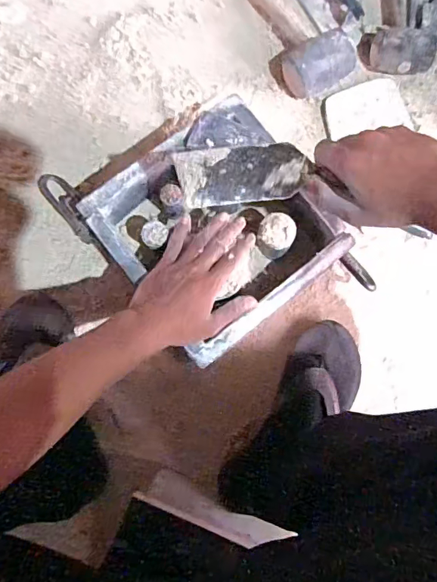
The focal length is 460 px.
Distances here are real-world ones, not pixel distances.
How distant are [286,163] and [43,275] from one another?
382 mm

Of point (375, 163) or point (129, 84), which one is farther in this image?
point (129, 84)

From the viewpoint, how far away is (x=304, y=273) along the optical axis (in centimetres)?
53.4

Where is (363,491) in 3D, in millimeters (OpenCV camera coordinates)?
(134, 185, 417)

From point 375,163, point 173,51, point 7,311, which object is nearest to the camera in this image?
point 375,163

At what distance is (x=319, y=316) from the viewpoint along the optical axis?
649 mm

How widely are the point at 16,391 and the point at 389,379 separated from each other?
0.499 metres

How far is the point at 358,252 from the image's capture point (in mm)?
664

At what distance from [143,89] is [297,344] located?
0.439m

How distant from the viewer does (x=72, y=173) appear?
64.7 cm

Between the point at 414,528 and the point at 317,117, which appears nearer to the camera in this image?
the point at 414,528

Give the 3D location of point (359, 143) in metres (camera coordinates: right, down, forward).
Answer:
(0.115, -0.121, 0.367)

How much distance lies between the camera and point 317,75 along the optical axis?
634 mm

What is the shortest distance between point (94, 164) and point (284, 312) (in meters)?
0.343

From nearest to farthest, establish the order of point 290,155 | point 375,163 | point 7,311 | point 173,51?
point 375,163 < point 290,155 < point 7,311 < point 173,51

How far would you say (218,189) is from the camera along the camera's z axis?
457 mm

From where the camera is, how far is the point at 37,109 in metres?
0.684

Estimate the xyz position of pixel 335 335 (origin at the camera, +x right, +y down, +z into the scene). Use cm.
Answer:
(16.7, 6.3, 63.9)

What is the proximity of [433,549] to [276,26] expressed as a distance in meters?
0.714

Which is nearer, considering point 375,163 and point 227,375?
point 375,163

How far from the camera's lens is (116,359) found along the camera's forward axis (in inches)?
16.54

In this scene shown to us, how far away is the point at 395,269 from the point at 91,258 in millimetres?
441

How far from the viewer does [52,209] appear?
25.23 inches
